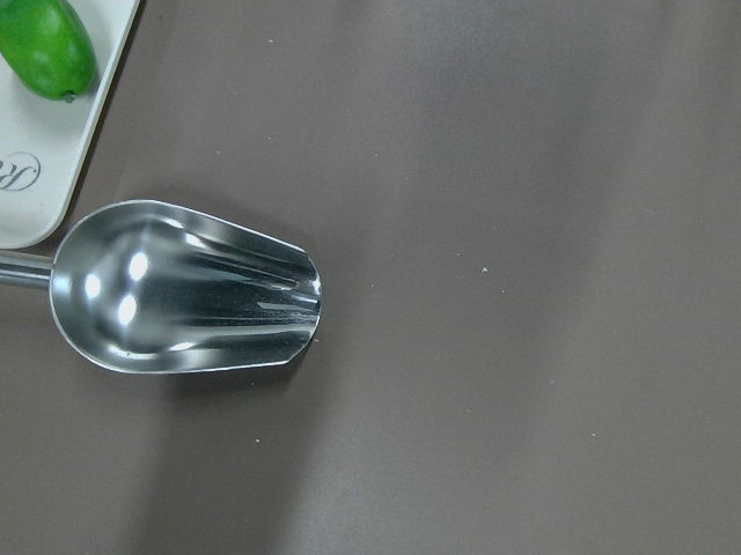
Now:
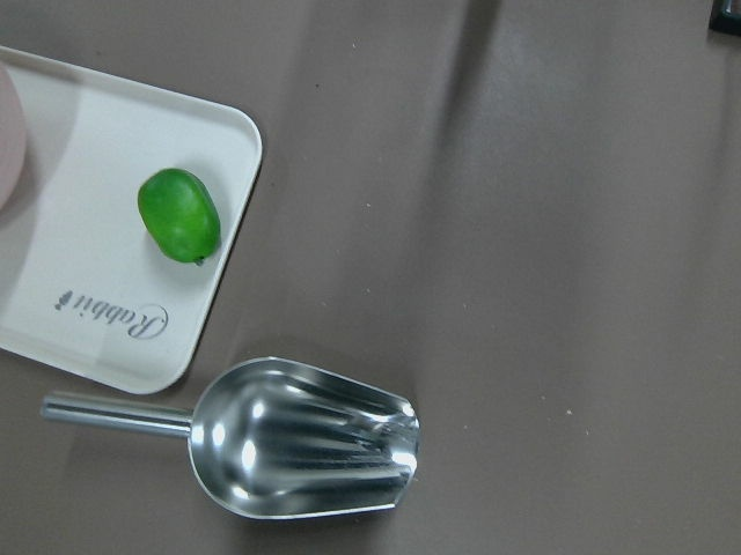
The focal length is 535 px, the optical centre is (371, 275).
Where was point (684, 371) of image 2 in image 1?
[611, 225]
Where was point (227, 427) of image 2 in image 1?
[103, 279]
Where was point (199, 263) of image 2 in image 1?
[69, 99]
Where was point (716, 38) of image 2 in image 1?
out of view
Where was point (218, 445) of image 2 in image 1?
[90, 299]
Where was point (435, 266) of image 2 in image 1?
[345, 110]
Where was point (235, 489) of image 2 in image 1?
[111, 345]
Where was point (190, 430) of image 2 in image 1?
[50, 279]
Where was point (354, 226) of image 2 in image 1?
[254, 64]
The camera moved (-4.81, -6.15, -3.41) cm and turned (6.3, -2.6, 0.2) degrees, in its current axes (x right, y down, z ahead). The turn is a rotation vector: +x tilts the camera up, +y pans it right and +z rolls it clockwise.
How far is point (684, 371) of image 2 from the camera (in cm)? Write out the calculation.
In image 1: (611, 225)
Lens distortion: small
Without the rotation = (611, 225) rotated by (-6.3, 2.6, -0.2) degrees = (640, 283)
Disparity in y = 283 - 371 = -88 px
Pixels from centre = 283 - 275 = 8 px
Depth = (focal length · move down - pixels from centre · move ahead) / disparity = (535 · (-6.15) - 8 · (-3.41)) / (-88) = (-3290.25 - (-27.28)) / (-88) = -3262.97 / (-88) = 37.1 cm
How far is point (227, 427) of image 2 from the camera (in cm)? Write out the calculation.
In image 1: (103, 279)
Lens distortion: small
Without the rotation = (103, 279) rotated by (-6.3, 2.6, -0.2) degrees = (131, 338)
Disparity in x = 131 - 227 = -96 px
Pixels from centre = 131 - 371 = -240 px
Depth = (focal length · move right - pixels from centre · move ahead) / disparity = (535 · (-4.81) - (-240) · (-3.41)) / (-96) = (-2573.35 - 818.4) / (-96) = -3391.75 / (-96) = 35.3 cm
